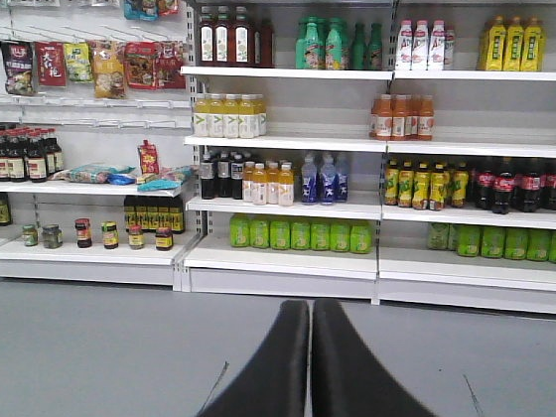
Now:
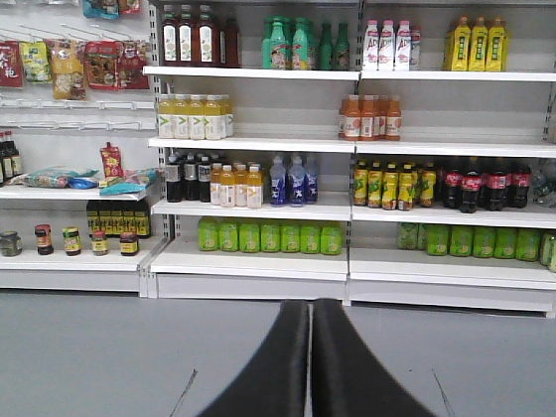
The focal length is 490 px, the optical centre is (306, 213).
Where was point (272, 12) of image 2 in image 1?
[306, 13]
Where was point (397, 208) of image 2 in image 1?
[428, 207]
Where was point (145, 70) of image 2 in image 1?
[182, 71]
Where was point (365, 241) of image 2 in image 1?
[395, 241]
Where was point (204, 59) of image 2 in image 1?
[239, 59]
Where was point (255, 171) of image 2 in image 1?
[287, 169]
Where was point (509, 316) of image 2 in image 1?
[541, 319]
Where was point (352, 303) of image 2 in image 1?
[381, 302]
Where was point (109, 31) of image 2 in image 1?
[148, 32]
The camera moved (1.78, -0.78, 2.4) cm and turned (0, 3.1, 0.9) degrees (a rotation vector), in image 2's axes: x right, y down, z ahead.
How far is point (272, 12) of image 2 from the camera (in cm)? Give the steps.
Match in image 1: (306, 13)
Lens distortion: small
With the camera's turn undone = (306, 13) rotated by (0, -3.1, -0.9) degrees = (276, 13)
Parallax in x = 276 − 272 = 4 px, too small to triangulate
Estimated depth ≈ 214.6 cm
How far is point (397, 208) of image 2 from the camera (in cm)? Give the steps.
Match in image 1: (428, 207)
Lens distortion: small
With the camera's turn undone = (428, 207) rotated by (0, -3.1, -0.9) degrees = (400, 205)
Parallax in x = 400 − 397 = 3 px, too small to triangulate
Estimated depth ≈ 217.5 cm
